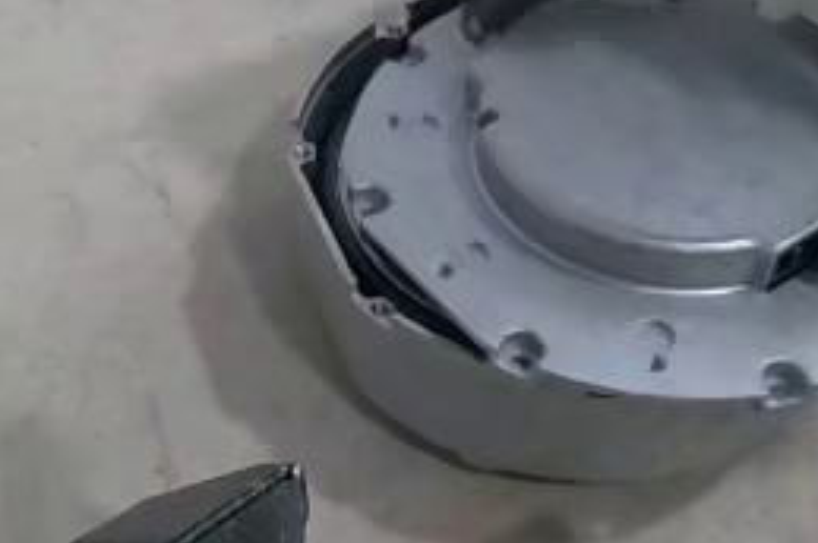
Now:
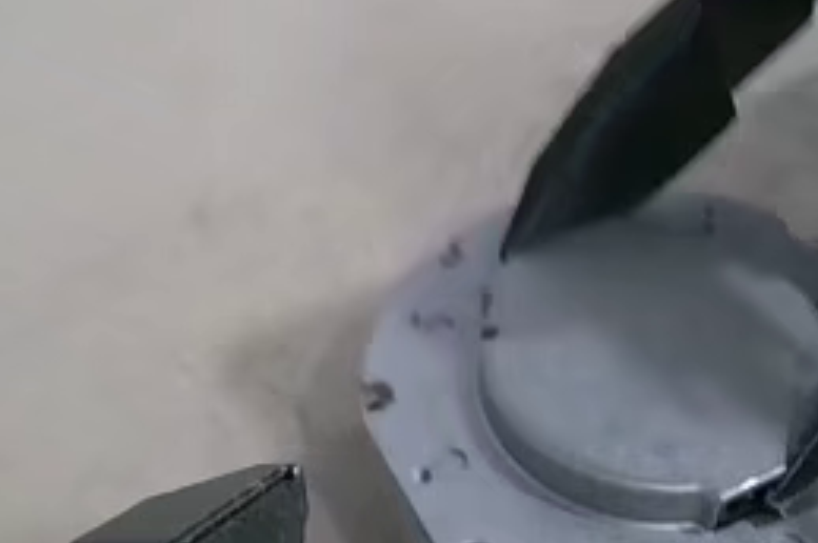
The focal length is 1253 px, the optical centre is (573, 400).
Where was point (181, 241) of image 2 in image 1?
[31, 17]
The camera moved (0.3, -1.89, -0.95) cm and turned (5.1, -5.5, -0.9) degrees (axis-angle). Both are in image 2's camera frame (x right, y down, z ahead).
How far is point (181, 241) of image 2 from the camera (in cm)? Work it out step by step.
In image 1: (31, 17)
Lens distortion: small
Corrected for the turn = (31, 17) rotated by (-5.1, 5.5, 0.9) degrees = (184, 140)
Parallax in y = 140 - 241 = -101 px
Pixels from centre = 140 - 400 = -260 px
Depth = (focal length * move down - pixels from centre * move ahead) / parallax = (1253 * (-1.89) - (-260) * (-0.95)) / (-101) = (-2368.17 - 247) / (-101) = -2615.17 / (-101) = 25.9 cm
